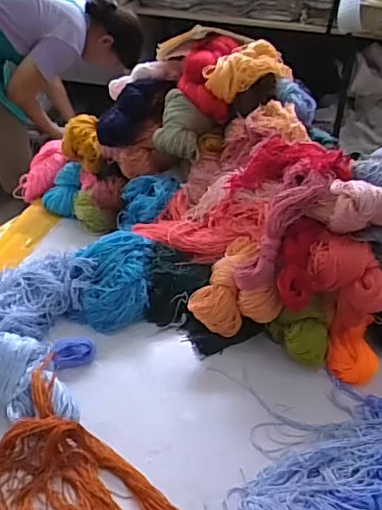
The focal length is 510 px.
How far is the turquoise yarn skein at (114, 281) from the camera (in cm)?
77.5
